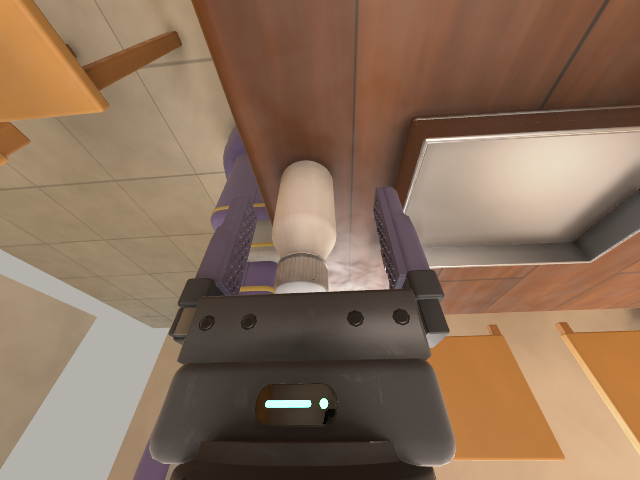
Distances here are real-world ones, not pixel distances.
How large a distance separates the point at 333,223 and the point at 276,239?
0.04 metres

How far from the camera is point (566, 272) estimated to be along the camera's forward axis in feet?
1.07

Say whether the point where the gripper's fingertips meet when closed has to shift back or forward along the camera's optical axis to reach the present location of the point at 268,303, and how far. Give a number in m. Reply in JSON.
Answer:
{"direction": "back", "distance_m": 0.058}

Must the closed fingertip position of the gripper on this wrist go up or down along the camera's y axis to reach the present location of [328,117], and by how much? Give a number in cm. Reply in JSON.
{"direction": "up", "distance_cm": 6.7}

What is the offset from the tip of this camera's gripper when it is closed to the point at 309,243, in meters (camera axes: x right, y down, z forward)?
(-0.003, 0.023, 0.010)

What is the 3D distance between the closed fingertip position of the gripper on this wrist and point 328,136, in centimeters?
7.3

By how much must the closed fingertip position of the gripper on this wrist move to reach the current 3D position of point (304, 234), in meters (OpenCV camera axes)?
(-0.006, 0.018, 0.010)

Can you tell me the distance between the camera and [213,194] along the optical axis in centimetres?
117.8

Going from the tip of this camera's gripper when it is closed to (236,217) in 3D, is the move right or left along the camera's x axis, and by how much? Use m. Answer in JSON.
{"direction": "left", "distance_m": 0.038}

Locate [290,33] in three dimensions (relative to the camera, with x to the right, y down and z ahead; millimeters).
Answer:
(-17, -116, 127)

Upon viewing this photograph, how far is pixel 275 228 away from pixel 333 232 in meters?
0.04

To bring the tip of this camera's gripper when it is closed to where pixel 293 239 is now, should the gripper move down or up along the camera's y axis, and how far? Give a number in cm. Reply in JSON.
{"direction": "down", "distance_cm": 2.1}

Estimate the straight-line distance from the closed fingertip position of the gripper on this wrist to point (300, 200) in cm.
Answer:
2.5

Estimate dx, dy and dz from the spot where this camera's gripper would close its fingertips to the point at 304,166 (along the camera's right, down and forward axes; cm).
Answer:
(-0.8, -3.7, 4.9)

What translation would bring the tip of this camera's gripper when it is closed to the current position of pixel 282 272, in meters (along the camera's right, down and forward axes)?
(-0.018, 0.040, 0.000)

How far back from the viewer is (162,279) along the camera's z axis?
1848 millimetres

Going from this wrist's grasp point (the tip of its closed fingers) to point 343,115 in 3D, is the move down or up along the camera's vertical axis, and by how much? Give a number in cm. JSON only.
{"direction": "up", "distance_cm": 6.8}

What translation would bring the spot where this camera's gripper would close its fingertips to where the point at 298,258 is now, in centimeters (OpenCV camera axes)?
(-0.9, 3.2, 0.1)

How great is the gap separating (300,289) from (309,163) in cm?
10.4

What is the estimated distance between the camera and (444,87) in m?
0.15
